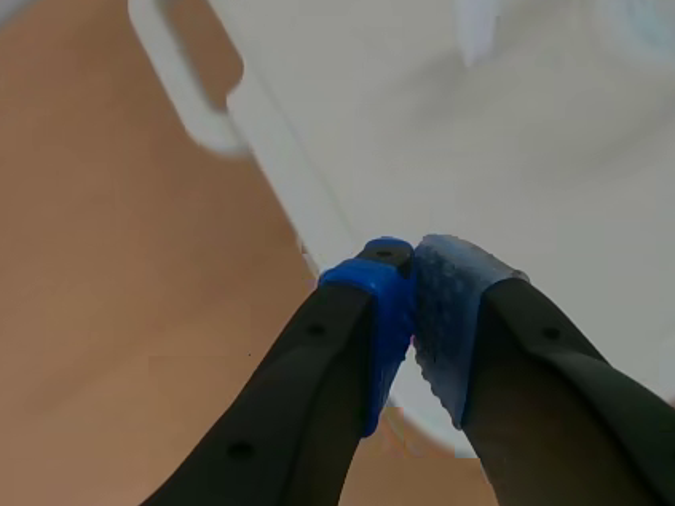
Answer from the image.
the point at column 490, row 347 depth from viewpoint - 4 inches
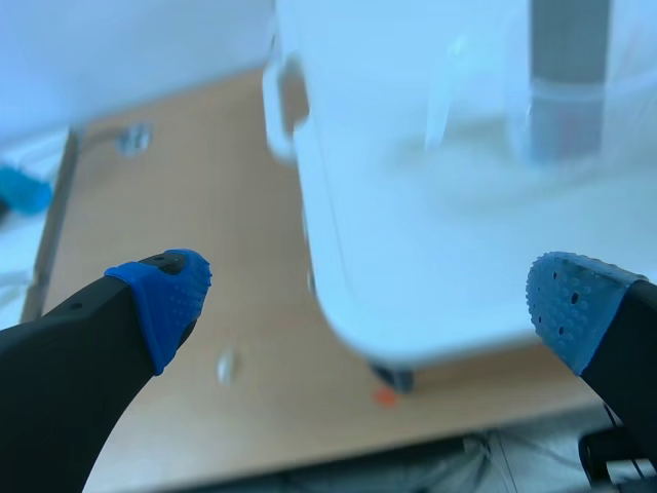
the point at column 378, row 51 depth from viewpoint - 15 inches
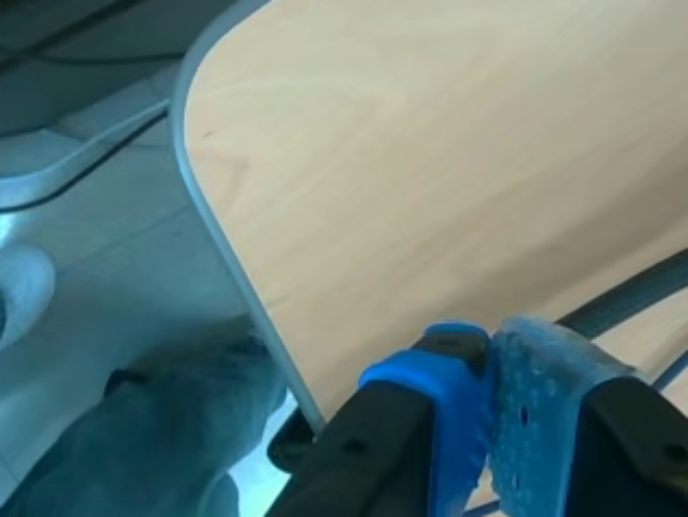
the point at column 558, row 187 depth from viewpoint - 14 inches
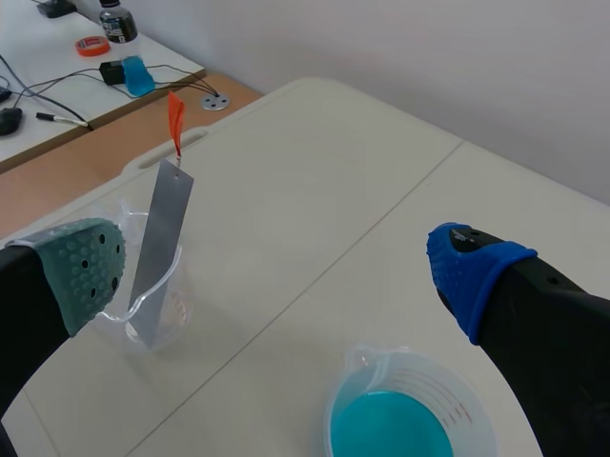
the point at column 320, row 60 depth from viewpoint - 29 inches
